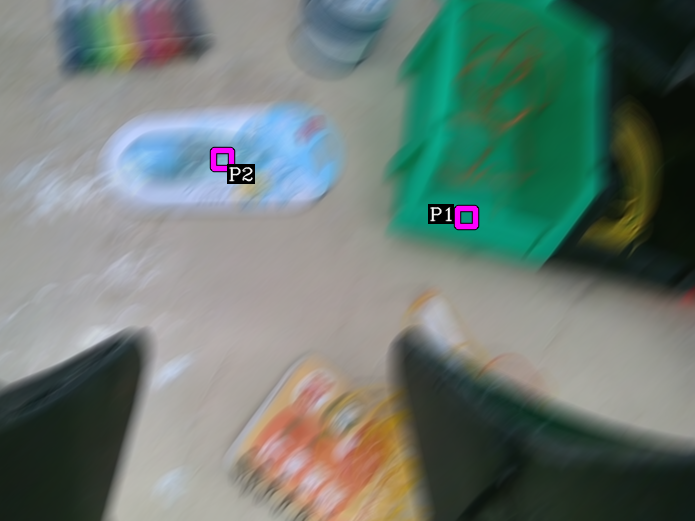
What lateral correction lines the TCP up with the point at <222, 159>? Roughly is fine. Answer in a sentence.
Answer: To line the gripper up with the point at <222, 159>, it needs to move 41 mm to the left.
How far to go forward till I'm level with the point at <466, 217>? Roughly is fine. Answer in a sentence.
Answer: The forward offset of the point at <466, 217> from the gripper's fingertips along the approach axis is 158 mm.
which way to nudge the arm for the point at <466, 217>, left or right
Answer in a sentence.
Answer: To line up with the point at <466, 217>, the gripper must shift right.
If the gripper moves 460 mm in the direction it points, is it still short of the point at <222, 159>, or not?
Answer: No.
